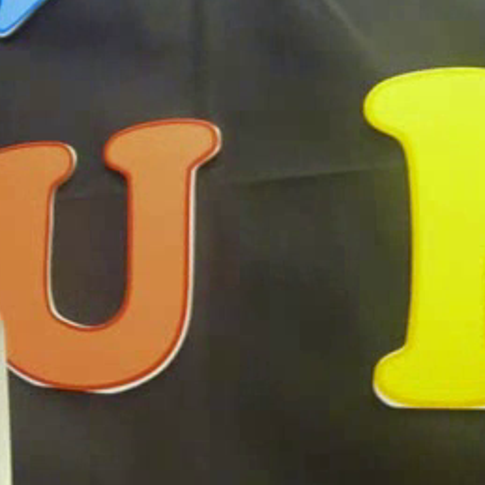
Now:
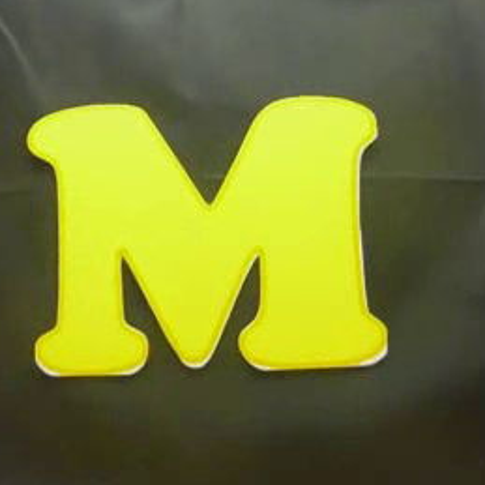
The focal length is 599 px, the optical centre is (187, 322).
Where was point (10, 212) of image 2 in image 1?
[335, 200]
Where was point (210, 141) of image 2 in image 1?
out of view
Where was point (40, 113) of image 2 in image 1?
[376, 78]
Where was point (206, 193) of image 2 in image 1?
out of view
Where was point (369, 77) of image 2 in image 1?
out of view
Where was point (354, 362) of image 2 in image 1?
out of view
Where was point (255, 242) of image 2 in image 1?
out of view
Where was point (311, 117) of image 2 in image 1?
out of view
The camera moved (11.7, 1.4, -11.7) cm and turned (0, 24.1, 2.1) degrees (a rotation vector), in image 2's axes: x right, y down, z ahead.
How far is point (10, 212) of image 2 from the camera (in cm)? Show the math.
In image 1: (335, 200)
Lens distortion: too large to triangulate
Estimated depth ~ 63.8 cm
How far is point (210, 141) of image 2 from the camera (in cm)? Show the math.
In image 1: out of view, so can't triangulate
Estimated depth ~ 62.5 cm
